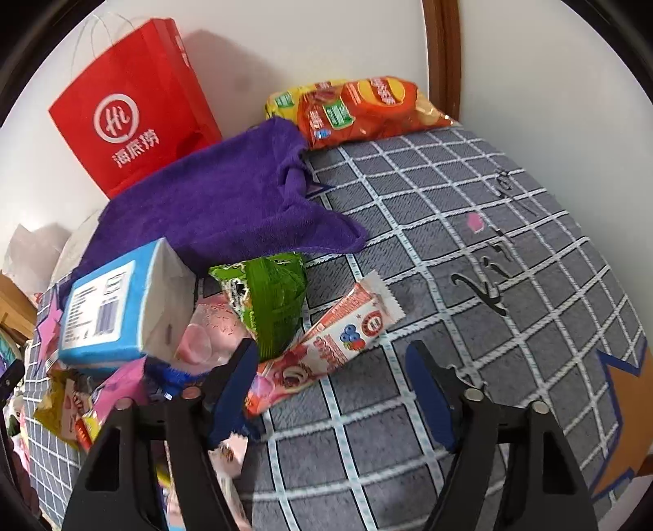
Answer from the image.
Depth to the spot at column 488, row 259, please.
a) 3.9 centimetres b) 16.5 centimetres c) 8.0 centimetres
b
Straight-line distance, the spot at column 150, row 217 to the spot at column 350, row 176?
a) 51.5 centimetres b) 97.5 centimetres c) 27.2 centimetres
c
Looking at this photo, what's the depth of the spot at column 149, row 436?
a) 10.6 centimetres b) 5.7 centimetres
b
